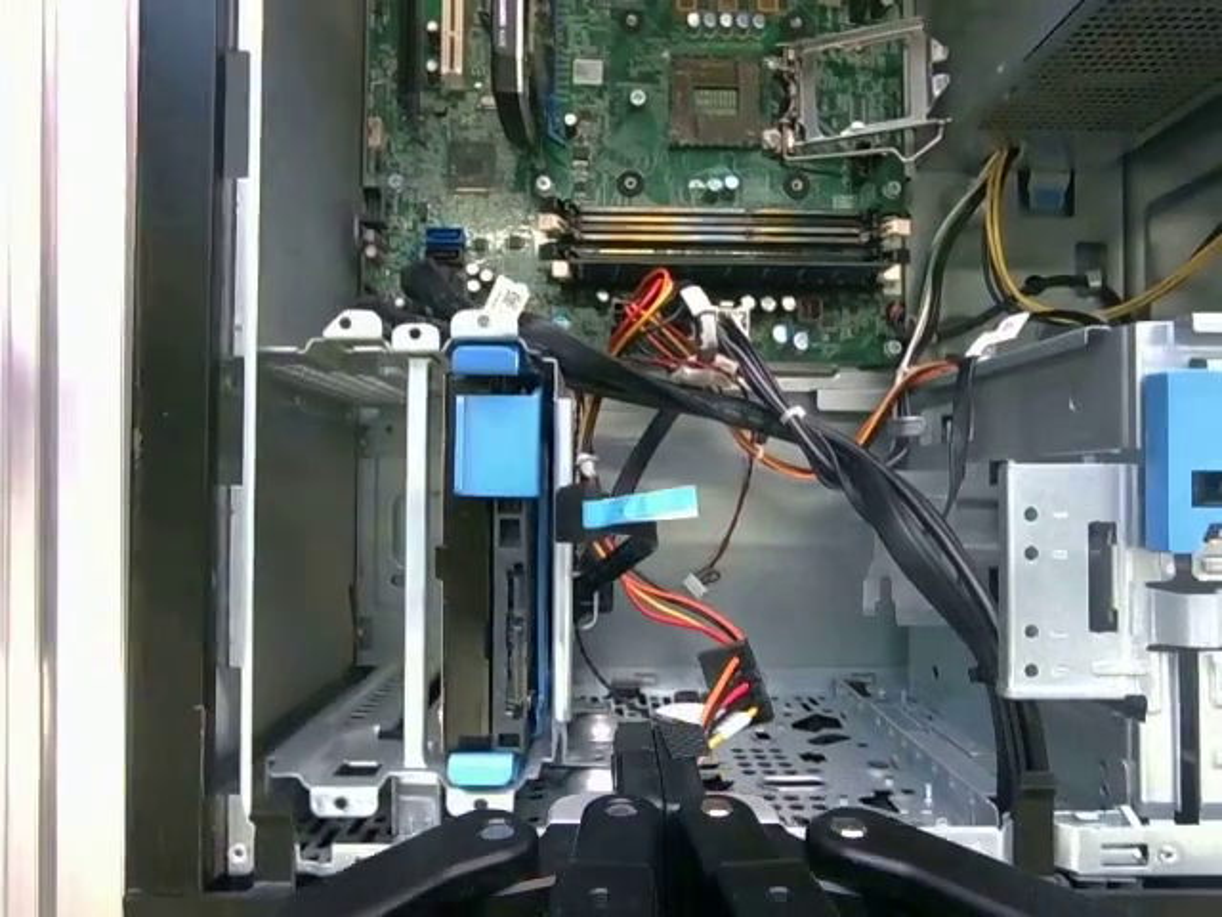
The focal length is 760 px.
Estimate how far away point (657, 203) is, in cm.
34.4
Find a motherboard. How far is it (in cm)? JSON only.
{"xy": [566, 148], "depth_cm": 34.3}
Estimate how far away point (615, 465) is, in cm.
35.5
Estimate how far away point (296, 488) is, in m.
0.276
